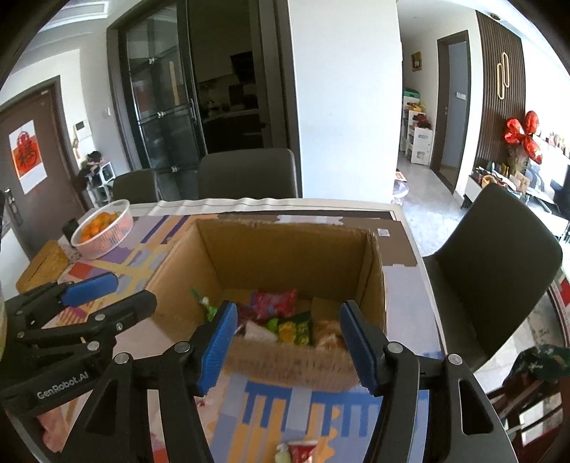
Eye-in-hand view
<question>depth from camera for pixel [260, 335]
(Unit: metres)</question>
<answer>0.276</answer>
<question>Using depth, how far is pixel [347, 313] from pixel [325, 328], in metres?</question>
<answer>0.192</answer>
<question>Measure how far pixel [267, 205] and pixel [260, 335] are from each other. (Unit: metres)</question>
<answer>0.401</answer>
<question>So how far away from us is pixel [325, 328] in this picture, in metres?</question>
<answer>0.275</answer>
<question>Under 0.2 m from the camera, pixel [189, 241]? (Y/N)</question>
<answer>N</answer>
